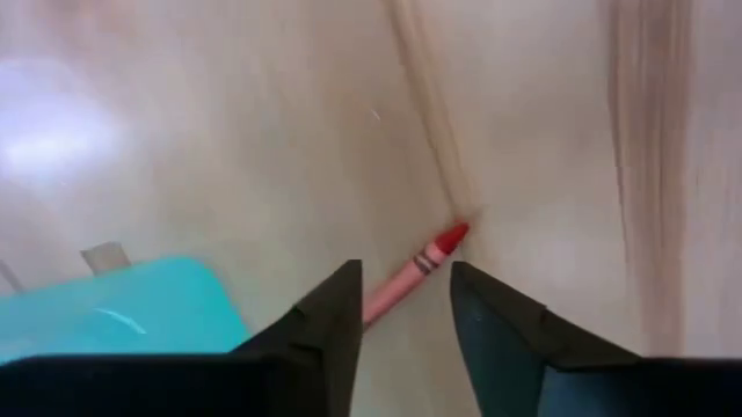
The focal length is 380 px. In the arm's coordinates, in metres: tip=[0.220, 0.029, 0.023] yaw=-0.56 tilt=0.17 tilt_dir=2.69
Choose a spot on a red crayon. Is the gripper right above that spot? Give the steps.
Red crayon: pixel (408, 278)
Going straight down, the gripper lands at: (416, 231)
Offset right in the picture ≈ -0.003 m
Offset up in the picture ≈ -0.020 m
Picture right, in the arm's axes = (cos(yaw), sin(yaw)) = (cos(-0.56), sin(-0.56)) = (0.847, -0.531)
Picture up, in the arm's axes = (-sin(yaw), cos(yaw)) = (0.531, 0.847)
Move = offset right × picture right + offset up × picture up = -0.003 × (0.847, -0.531) + (-0.020) × (0.531, 0.847) = (-0.013, -0.015) m
Target = tip + move = (0.220, 0.029) + (-0.013, -0.015) = (0.207, 0.014) m
Length of the move = √((-0.013)² + (-0.015)²) = 0.01985 m
Lined up (within 0.02 m)? 0.01985 < 0.02, so yes
